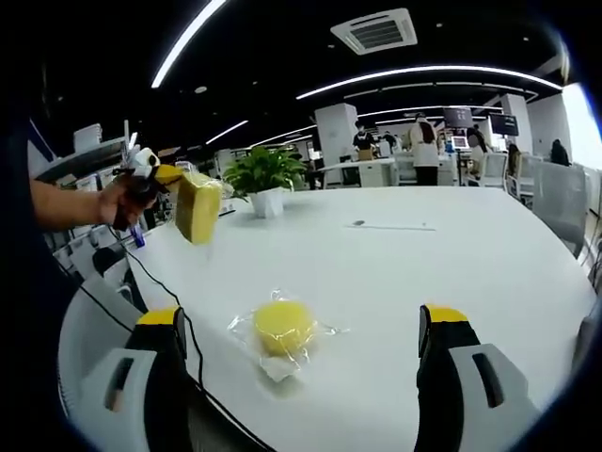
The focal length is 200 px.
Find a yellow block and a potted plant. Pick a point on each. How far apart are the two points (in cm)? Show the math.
Yellow block: at (283, 322), depth ≈ 23.2 cm
Potted plant: at (260, 176), depth ≈ 80.0 cm
Gap across the image ≈ 35.2 cm
Depth gap = 80.0 - 23.2 = 56.8 cm
Distance = √(gap across the image² + depth gap²) = √(35.2² + 56.8²) = 66.8 cm
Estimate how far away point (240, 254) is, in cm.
56.1
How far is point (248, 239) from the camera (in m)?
0.670
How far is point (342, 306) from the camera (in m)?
0.292
